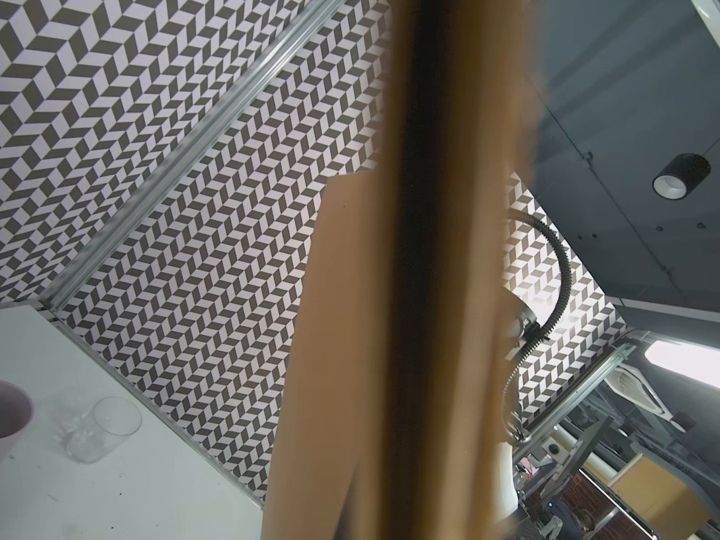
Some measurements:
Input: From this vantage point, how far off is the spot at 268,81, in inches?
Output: 25.7 in
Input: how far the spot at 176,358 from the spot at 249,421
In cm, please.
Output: 21.5 cm
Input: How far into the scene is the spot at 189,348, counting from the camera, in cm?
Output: 67.5 cm
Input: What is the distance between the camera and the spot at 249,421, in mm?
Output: 694 mm
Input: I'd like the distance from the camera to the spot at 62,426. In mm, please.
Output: 475 mm
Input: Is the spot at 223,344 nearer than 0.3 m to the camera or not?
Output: nope
